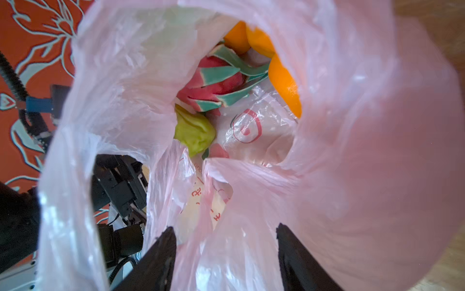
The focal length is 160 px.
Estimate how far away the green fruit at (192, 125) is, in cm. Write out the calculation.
Actual size ≈ 5.3 cm
Edge pixels: (177, 139), (204, 115)
Size in the image = √((204 − 177)² + (139 − 115)²) = 36 px
Depth = focal length × actual size / size in the image = 160 × 5.3 / 36 = 23.6 cm
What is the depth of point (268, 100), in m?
0.220
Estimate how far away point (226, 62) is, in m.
0.196
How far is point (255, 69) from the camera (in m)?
0.207
